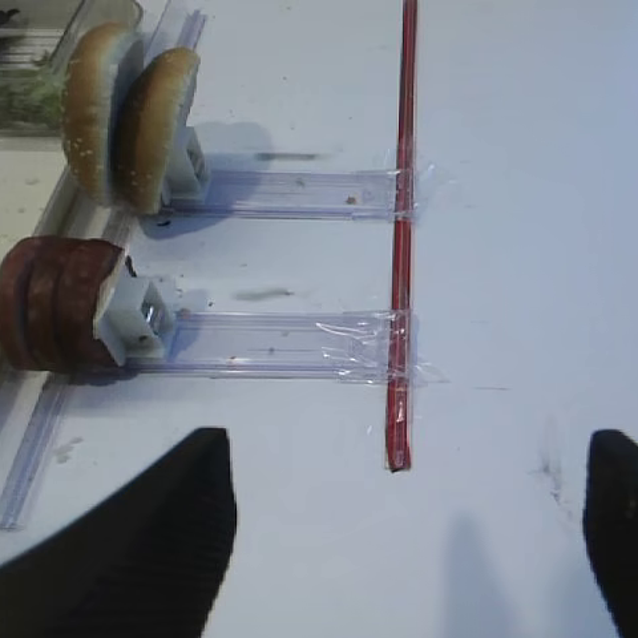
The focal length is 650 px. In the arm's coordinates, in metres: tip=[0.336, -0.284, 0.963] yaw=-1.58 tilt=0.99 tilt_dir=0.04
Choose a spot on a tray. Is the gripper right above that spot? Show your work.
Tray: pixel (8, 173)
Spot straight below the gripper: (436, 630)
Gap right in the picture ≈ -0.259 m
Gap up in the picture ≈ 0.254 m
Picture right, in the arm's axes = (cos(yaw), sin(yaw)) = (cos(-1.58), sin(-1.58)) = (-0.009, -1.000)
Picture up, in the arm's axes = (-sin(yaw), cos(yaw)) = (1.000, -0.009)
Move = gap right * picture right + gap up * picture up = -0.259 * (-0.009, -1.000) + 0.254 * (1.000, -0.009) = (0.256, 0.257) m
Goal = tip + move = (0.336, -0.284) + (0.256, 0.257) = (0.592, -0.027) m
Length of the move = sqrt(0.256^2 + 0.257^2) = 0.363 m
Lined up (within 0.02 m)? 0.363 >= 0.02, so no
